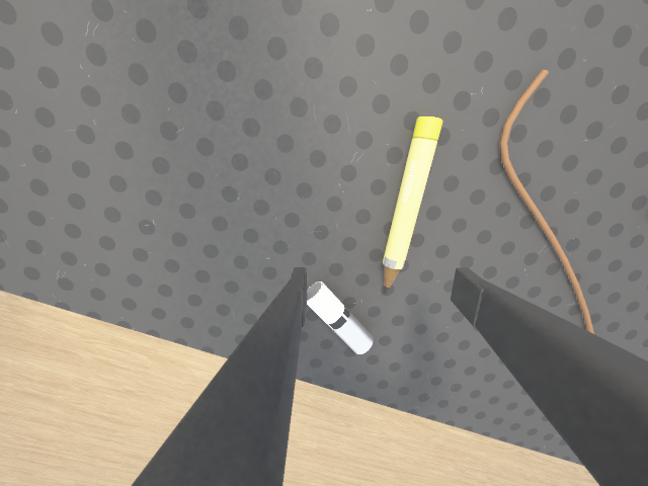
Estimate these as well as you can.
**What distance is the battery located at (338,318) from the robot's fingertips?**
~7.3 cm

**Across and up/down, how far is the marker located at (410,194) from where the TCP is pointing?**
Right 2.8 cm, then up 4.3 cm

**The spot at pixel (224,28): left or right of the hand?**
Left

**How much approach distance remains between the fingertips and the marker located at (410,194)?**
~4.9 cm

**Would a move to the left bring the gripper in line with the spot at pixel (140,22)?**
Yep

